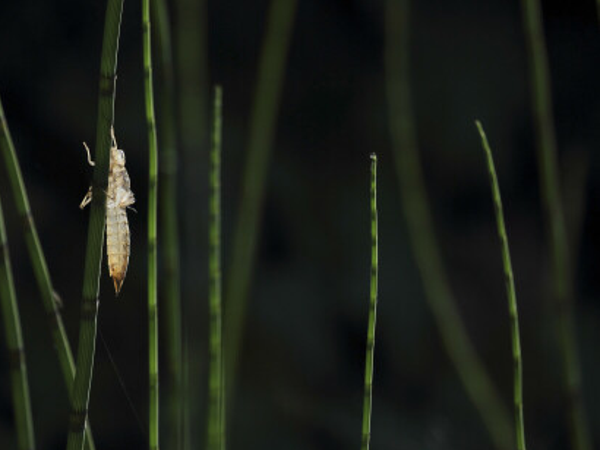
The camera sees the pale tan shell near (117, 219) at a depth of 14 inches.
The range from the camera to the spot at pixel (79, 411) is 11 inches.
The pale tan shell near (117, 219) and the spot at pixel (79, 411) sit about 3 inches from each other.
